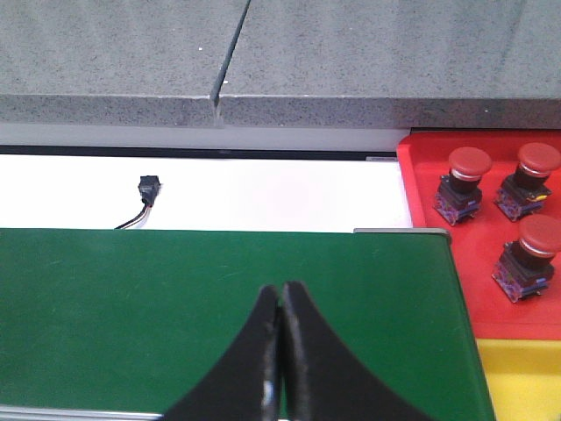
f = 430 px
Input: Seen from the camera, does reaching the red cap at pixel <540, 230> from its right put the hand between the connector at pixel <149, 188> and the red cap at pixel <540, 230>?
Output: no
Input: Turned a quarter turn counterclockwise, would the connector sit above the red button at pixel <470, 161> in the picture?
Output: no
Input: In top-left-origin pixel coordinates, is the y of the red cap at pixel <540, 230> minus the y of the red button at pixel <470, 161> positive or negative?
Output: positive
